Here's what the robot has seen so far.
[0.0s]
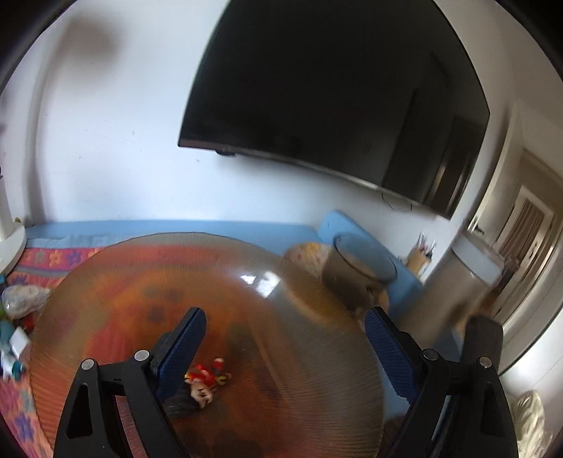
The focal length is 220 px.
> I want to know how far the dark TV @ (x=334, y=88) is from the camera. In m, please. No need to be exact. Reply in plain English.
From the lens, the dark TV @ (x=334, y=88) is about 0.23 m away.
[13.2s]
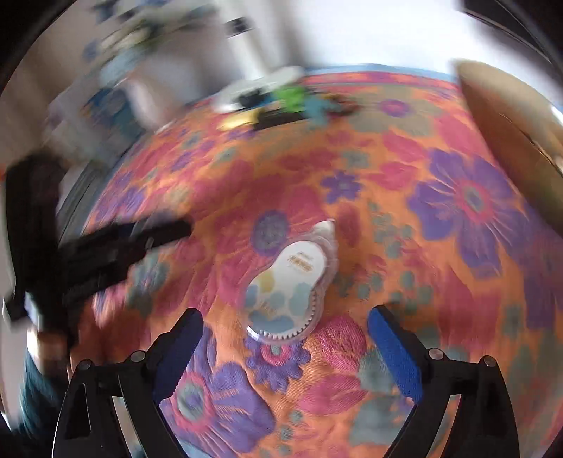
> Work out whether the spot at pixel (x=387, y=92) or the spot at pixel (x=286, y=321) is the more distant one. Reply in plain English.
Checking the spot at pixel (x=387, y=92) against the spot at pixel (x=286, y=321), the farther from the camera turns out to be the spot at pixel (x=387, y=92).
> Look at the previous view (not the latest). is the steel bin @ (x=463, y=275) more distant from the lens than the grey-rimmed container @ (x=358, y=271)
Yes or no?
no
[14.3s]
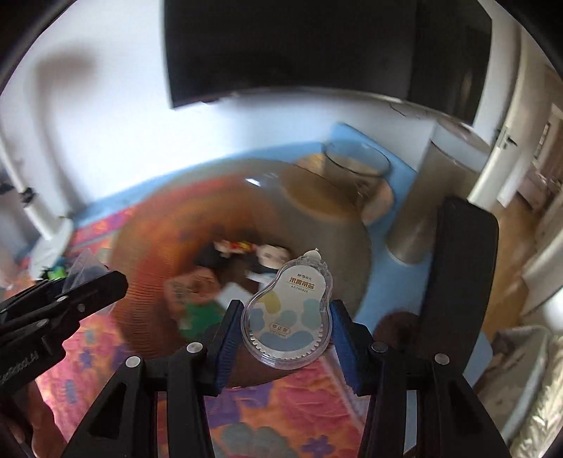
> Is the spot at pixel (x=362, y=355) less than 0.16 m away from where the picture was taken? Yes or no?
yes
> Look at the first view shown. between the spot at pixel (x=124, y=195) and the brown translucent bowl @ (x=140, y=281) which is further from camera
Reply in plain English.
For the spot at pixel (x=124, y=195) versus the brown translucent bowl @ (x=140, y=281), the deeper object is the spot at pixel (x=124, y=195).
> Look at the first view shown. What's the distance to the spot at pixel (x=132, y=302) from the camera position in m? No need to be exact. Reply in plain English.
The depth of the spot at pixel (x=132, y=302) is 0.19 m.
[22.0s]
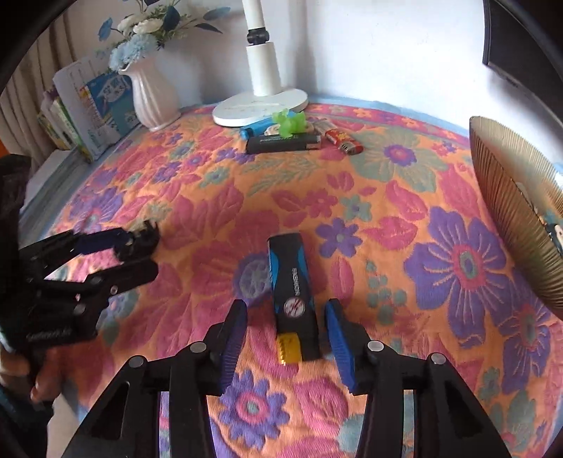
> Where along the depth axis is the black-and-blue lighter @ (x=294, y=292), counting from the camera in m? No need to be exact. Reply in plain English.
The camera is separated from the black-and-blue lighter @ (x=294, y=292) by 0.11 m.
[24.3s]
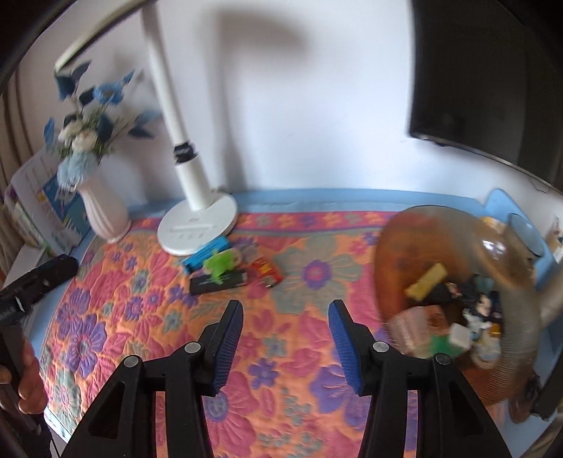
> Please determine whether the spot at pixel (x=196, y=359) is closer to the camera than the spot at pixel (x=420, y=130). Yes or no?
yes
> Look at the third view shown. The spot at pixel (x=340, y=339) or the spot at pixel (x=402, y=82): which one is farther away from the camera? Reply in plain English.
As for the spot at pixel (x=340, y=339) and the spot at pixel (x=402, y=82), the farther away is the spot at pixel (x=402, y=82).
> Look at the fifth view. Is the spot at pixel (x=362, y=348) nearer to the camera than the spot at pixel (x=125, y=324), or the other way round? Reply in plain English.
Of the spot at pixel (x=125, y=324) and the spot at pixel (x=362, y=348), the camera is closer to the spot at pixel (x=362, y=348).
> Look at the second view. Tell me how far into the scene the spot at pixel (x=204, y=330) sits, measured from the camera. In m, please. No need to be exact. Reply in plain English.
The distance from the camera to the spot at pixel (x=204, y=330) is 0.13 m.
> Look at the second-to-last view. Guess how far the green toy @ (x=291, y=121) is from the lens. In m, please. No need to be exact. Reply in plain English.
The camera sees the green toy @ (x=291, y=121) at a depth of 0.20 m.
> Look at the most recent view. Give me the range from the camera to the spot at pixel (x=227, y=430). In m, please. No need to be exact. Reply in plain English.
From the lens, the spot at pixel (x=227, y=430) is about 0.15 m away.
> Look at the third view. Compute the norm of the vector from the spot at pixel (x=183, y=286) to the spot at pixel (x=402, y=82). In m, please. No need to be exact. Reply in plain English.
The distance from the spot at pixel (x=183, y=286) to the spot at pixel (x=402, y=82) is 0.54 m.
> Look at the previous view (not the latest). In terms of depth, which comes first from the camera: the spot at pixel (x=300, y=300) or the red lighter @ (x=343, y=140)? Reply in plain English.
Of the spot at pixel (x=300, y=300) and the red lighter @ (x=343, y=140), the one in front from the camera's view is the spot at pixel (x=300, y=300).
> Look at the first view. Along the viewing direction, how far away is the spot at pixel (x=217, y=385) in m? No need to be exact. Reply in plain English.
The spot at pixel (x=217, y=385) is at a depth of 0.16 m.
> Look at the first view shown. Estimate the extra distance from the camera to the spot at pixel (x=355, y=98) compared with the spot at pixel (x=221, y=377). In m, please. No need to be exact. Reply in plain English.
The depth offset of the spot at pixel (x=355, y=98) relative to the spot at pixel (x=221, y=377) is 0.08 m.
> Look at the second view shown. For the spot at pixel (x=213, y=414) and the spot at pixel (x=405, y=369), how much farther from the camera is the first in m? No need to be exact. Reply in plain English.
How much farther the spot at pixel (x=213, y=414) is than the spot at pixel (x=405, y=369) from the camera: 0.03 m.
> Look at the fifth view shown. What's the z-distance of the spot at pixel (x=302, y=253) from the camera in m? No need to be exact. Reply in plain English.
The camera sees the spot at pixel (x=302, y=253) at a depth of 0.30 m.
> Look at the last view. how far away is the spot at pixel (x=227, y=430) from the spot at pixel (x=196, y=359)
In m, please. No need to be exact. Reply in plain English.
The Euclidean distance from the spot at pixel (x=196, y=359) to the spot at pixel (x=227, y=430) measures 0.17 m.
